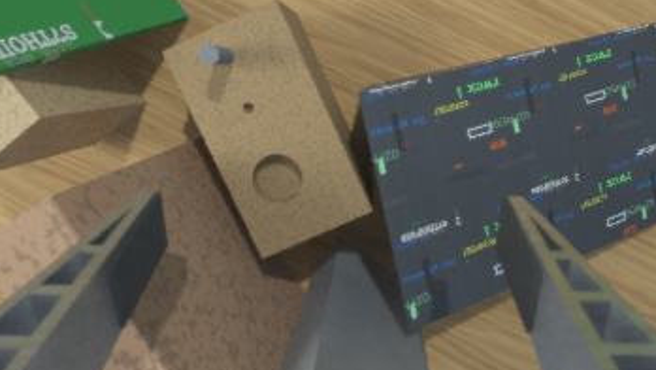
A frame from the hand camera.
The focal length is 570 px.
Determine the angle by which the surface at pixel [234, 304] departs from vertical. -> about 0°
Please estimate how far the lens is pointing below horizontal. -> about 78°
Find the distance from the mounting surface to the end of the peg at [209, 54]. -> about 2 centimeters
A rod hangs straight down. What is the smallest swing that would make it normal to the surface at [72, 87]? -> about 90°
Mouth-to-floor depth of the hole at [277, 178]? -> about 1 centimeter
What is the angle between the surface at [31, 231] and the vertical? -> about 90°
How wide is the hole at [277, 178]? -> about 2 centimeters
